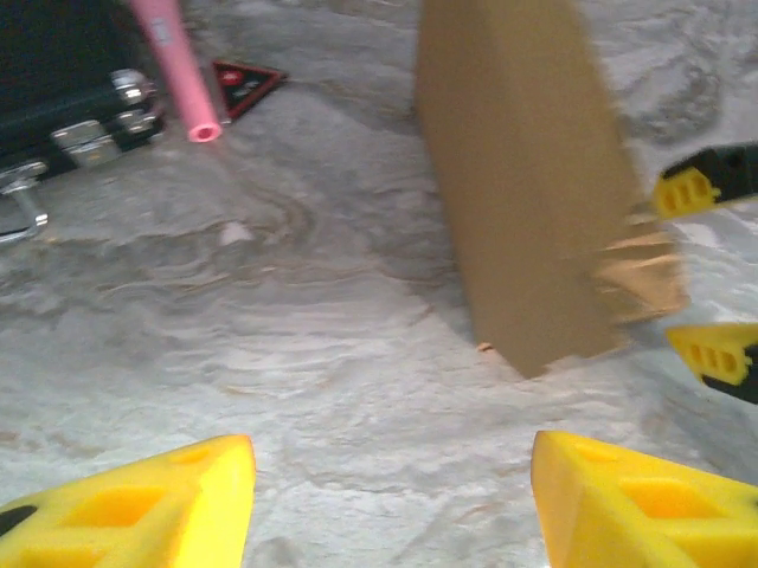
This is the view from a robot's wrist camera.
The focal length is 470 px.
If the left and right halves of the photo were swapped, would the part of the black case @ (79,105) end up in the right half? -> yes
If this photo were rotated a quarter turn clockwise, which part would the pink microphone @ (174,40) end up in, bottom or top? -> top
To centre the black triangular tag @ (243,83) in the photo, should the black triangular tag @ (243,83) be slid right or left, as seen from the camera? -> right
